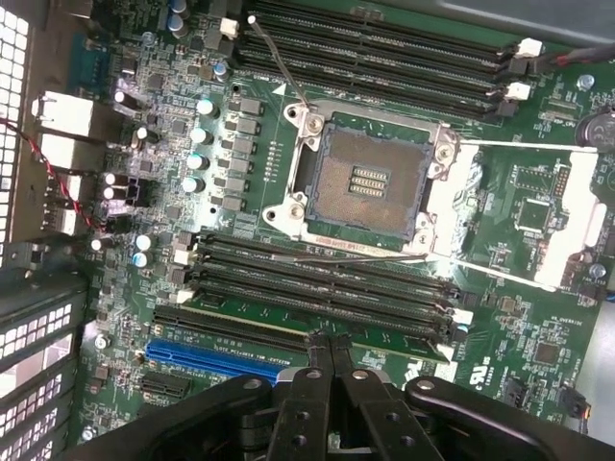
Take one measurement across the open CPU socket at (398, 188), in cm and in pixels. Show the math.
True size ≈ 10.3 cm
Opposite edges: (292, 165), (476, 205)
Size in the image = sqrt((476 - 292)^2 + (205 - 165)^2) = 188 px
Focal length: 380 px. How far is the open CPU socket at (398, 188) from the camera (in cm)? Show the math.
Depth = focal length * true size / size in the image = 380 * 10.3 / 188 = 20.8 cm
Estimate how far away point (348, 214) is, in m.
0.205
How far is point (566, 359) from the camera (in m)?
0.213
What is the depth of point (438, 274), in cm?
20.9
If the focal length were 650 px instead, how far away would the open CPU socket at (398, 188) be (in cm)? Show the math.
Depth = focal length * true size / size in the image = 650 * 10.3 / 188 = 35.6 cm
